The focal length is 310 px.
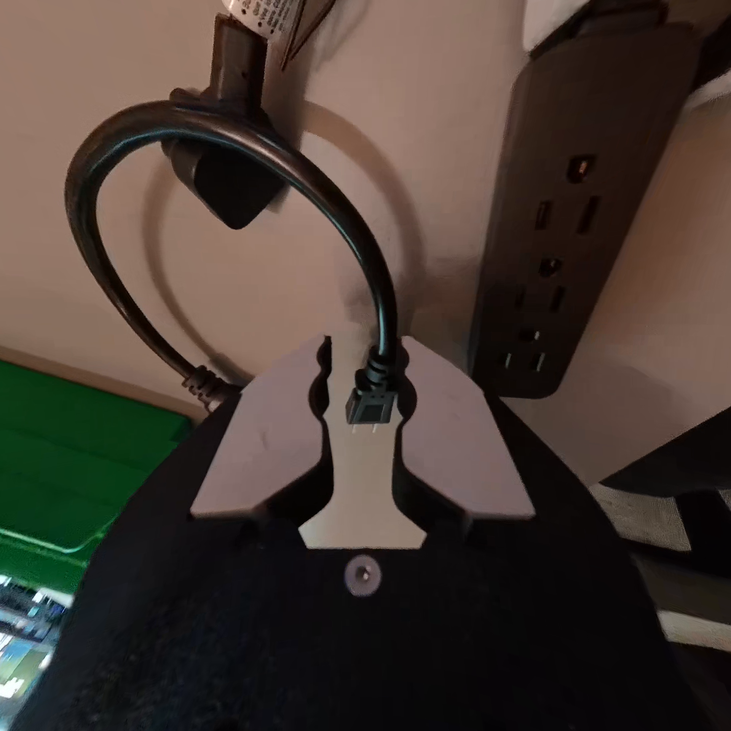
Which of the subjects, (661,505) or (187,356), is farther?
(661,505)

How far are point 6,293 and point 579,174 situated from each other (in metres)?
0.312

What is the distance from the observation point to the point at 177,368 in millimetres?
180

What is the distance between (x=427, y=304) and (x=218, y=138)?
10.2cm

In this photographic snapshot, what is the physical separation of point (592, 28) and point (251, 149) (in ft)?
0.290

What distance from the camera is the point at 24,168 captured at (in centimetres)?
14.2

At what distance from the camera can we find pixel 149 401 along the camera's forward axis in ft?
0.802

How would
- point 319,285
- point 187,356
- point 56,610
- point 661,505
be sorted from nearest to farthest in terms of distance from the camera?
1. point 319,285
2. point 187,356
3. point 661,505
4. point 56,610

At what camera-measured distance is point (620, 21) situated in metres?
0.072

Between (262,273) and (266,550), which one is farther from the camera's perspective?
(262,273)

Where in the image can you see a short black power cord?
(118, 158)

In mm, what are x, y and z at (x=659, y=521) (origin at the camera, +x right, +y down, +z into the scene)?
(1170, 623, 1222)

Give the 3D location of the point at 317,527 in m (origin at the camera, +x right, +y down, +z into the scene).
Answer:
(-0.054, 0.182, 0.344)

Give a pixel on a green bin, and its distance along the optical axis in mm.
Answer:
(59, 455), 197 mm

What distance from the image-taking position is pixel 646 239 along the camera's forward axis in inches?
4.56

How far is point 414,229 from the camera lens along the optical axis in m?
0.129

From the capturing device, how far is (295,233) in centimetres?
13.9

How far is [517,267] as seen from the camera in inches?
4.24

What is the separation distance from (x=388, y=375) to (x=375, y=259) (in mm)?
54
